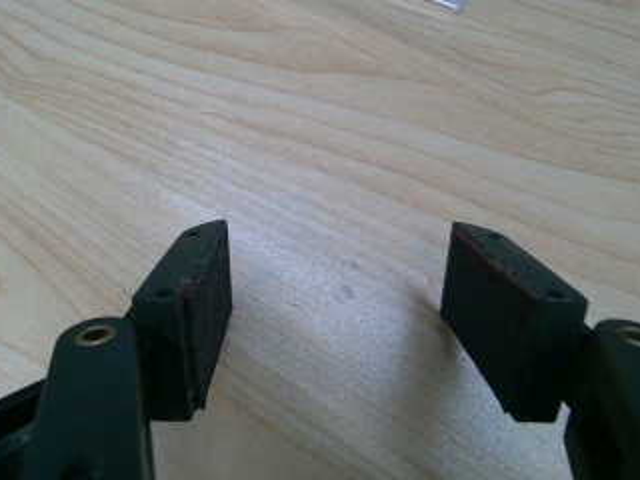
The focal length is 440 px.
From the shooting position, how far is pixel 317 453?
9.6 centimetres

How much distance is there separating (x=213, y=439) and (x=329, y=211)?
6.7 centimetres

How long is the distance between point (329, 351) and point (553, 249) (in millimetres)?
72

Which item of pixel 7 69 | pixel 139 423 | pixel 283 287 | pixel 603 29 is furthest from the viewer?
pixel 603 29

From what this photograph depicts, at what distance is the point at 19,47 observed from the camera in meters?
0.150

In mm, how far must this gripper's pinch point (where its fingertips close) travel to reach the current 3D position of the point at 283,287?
16

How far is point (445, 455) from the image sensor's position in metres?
0.098

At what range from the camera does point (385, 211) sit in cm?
12.9

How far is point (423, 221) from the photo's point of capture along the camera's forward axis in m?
0.128

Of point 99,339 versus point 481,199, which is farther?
point 481,199

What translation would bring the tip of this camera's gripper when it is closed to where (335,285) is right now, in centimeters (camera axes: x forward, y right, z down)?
(0.4, -0.1, 0.6)

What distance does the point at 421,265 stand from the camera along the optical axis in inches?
4.76

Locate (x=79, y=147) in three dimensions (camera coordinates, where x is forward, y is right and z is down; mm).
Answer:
(132, -75, -29)

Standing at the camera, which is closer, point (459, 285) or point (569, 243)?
point (459, 285)

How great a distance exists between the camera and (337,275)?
11.7 cm

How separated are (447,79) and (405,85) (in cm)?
1.6

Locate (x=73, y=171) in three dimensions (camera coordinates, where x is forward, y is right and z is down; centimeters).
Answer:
(12.7, -7.4, -2.1)

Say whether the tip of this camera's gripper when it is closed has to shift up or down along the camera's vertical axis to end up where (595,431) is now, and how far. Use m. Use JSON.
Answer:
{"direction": "down", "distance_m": 0.021}

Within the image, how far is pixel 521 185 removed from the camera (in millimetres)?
137

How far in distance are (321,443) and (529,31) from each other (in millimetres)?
173

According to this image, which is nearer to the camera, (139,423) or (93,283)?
(139,423)

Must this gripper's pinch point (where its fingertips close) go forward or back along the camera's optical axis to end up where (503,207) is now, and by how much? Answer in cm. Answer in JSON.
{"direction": "forward", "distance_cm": 2.0}

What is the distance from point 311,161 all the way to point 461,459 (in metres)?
0.089

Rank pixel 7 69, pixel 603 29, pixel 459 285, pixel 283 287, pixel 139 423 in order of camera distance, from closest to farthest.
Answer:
pixel 139 423 → pixel 459 285 → pixel 283 287 → pixel 7 69 → pixel 603 29

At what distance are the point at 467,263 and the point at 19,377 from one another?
10.4cm

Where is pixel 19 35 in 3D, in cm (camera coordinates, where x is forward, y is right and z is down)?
(15.3, -11.0, -7.5)

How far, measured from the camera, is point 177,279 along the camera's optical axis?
0.069 metres
